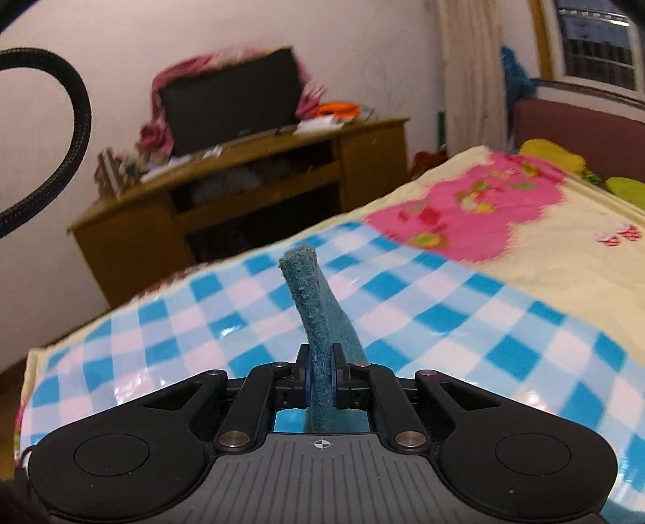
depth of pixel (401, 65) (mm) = 1492
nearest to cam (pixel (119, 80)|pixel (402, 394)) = pixel (402, 394)
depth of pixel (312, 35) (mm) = 1174
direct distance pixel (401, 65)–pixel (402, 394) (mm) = 2033
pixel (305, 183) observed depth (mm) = 1022
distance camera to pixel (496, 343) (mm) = 286
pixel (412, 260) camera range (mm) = 469
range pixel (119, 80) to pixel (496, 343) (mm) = 1460
